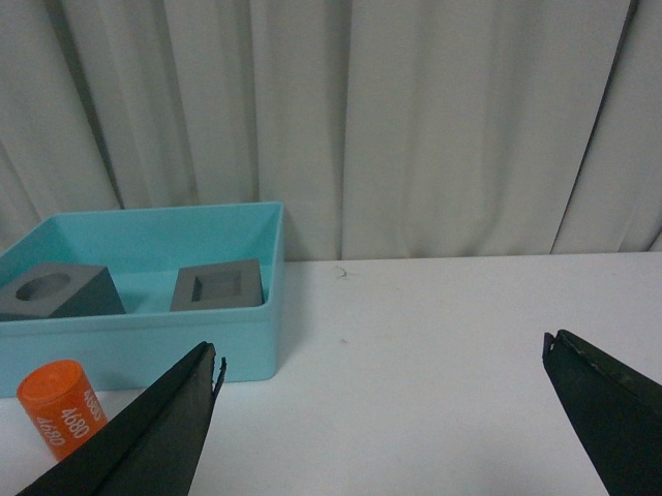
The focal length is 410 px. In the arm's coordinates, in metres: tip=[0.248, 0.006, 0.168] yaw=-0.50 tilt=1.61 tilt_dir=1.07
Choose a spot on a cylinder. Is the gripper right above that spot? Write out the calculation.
Cylinder: pixel (60, 408)
Spot straight below the gripper: below the picture
Error right in the picture ≈ -0.226 m
Error up in the picture ≈ 0.147 m
Picture right, in the arm's axes = (cos(yaw), sin(yaw)) = (cos(-0.50), sin(-0.50)) = (0.878, -0.479)
Picture up, in the arm's axes = (-sin(yaw), cos(yaw)) = (0.479, 0.878)
Move = error right × picture right + error up × picture up = -0.226 × (0.878, -0.479) + 0.147 × (0.479, 0.878) = (-0.128, 0.237) m
Goal = tip + move = (0.248, 0.006) + (-0.128, 0.237) = (0.120, 0.243) m
Length of the move = √((-0.128)² + 0.237²) = 0.269 m
Lined up (within 0.02 m)? 0.269 ≥ 0.02, so no
